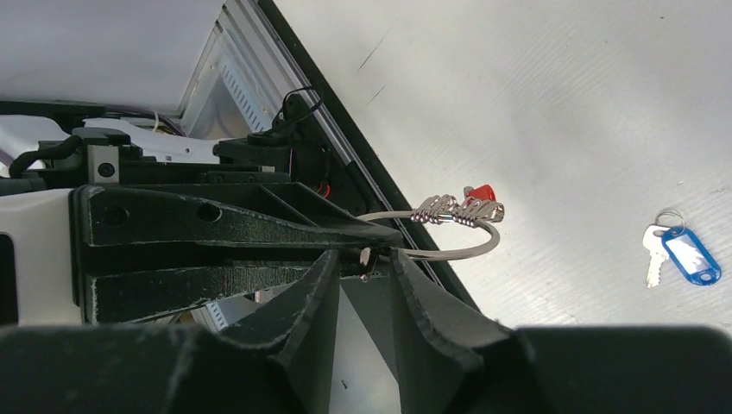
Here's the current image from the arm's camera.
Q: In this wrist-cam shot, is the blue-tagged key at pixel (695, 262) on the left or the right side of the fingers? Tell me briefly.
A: With the gripper as reference, the blue-tagged key at pixel (695, 262) sits to the right.
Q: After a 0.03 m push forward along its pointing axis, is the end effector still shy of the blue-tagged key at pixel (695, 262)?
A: yep
